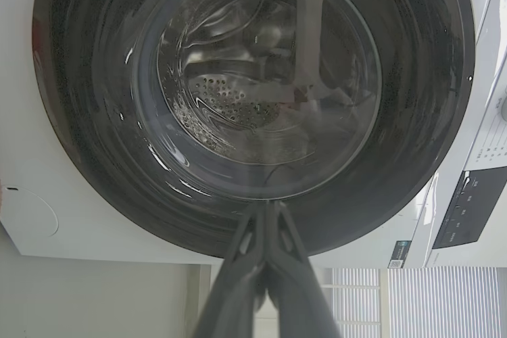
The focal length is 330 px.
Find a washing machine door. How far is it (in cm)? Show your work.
Position in the image: (92, 147)
Edges: (44, 107), (464, 107)
Span in the image = 464 - 44 = 420 px
Real span: about 48.8 cm
Depth = focal length * real span / span in the image = 330 * 48.8 / 420 = 38.3 cm
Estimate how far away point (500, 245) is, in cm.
57.9
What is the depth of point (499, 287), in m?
1.985
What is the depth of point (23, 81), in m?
0.408
